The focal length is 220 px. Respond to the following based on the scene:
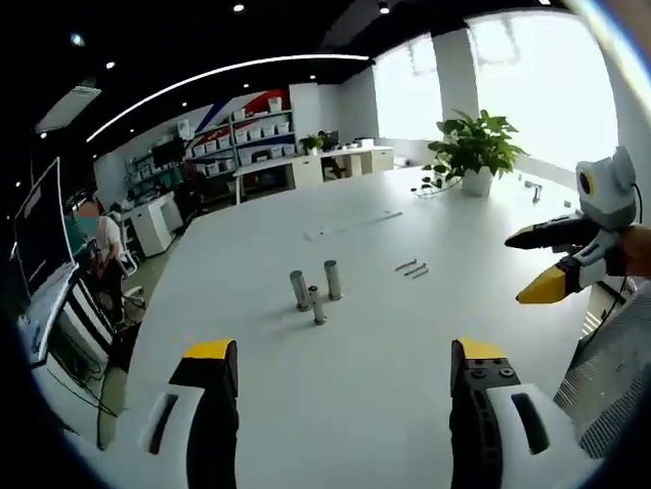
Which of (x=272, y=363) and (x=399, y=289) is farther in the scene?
(x=399, y=289)

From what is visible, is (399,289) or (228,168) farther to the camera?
(228,168)

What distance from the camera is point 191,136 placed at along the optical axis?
13.693ft

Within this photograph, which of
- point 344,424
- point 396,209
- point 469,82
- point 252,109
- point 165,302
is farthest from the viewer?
point 252,109

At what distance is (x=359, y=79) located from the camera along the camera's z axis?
13.529 feet

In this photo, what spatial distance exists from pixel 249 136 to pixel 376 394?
5.712m

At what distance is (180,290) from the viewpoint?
498 mm

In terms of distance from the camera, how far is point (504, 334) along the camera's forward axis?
216 mm

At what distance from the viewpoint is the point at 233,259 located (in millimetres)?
627

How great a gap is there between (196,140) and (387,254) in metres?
5.784

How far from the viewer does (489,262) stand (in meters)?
0.383

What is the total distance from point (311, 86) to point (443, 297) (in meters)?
6.123

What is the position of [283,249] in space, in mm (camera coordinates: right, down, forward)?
(-125, 15, 633)

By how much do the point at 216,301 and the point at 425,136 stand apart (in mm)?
3779

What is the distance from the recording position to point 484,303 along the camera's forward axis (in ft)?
0.933

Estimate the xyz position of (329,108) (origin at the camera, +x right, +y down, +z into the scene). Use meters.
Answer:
(0.043, -3.695, 5.065)

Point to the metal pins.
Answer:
(314, 290)

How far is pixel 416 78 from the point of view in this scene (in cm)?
267.0
